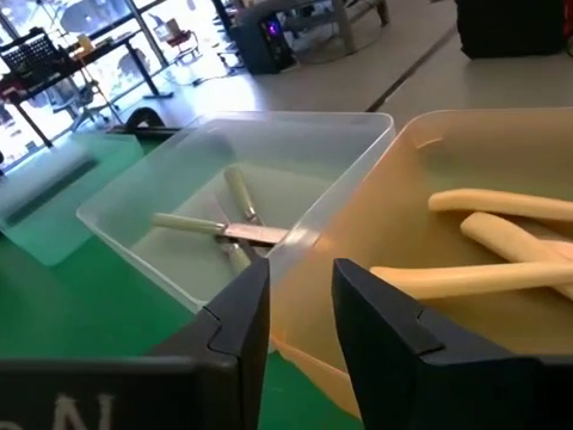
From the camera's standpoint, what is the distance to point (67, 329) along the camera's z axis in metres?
0.335

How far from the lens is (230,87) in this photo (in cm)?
401.2

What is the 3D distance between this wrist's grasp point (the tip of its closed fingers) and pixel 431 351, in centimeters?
5.1

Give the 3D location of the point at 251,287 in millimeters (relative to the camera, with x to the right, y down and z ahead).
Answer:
(-8, 16, 85)

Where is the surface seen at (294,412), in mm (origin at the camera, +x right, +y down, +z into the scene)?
(4, 105, 205)

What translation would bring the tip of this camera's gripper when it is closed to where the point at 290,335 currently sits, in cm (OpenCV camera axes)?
(-0.4, 4.1, 8.2)

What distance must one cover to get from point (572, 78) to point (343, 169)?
2.106 meters

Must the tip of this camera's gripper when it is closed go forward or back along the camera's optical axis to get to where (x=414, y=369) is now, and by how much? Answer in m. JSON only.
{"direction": "back", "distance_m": 0.047}

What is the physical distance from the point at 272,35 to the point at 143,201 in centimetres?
363.9

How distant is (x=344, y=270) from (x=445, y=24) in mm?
3530

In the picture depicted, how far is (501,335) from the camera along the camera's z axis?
7.74 inches

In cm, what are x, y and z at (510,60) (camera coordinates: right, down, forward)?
(127.2, -88.1, 224.5)

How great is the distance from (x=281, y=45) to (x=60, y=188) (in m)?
3.462

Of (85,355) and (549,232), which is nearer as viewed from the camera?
(549,232)

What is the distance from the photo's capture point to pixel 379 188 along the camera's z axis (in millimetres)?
240

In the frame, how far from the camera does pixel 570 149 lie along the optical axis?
0.224 meters

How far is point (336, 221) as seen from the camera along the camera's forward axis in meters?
0.214

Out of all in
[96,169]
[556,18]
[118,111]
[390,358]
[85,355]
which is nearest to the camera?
[390,358]

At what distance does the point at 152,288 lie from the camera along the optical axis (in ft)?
1.099

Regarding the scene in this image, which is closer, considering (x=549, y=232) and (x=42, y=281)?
(x=549, y=232)

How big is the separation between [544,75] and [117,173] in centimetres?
223.3

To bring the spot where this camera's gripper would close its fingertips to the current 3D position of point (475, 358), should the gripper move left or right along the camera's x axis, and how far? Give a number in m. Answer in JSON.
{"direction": "right", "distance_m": 0.022}

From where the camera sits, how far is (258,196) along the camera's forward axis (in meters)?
0.383

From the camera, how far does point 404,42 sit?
3.097 meters

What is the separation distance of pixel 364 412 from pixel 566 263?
0.166m

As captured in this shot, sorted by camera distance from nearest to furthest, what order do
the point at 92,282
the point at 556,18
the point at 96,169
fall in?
1. the point at 92,282
2. the point at 96,169
3. the point at 556,18

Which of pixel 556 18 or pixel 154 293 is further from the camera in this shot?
pixel 556 18
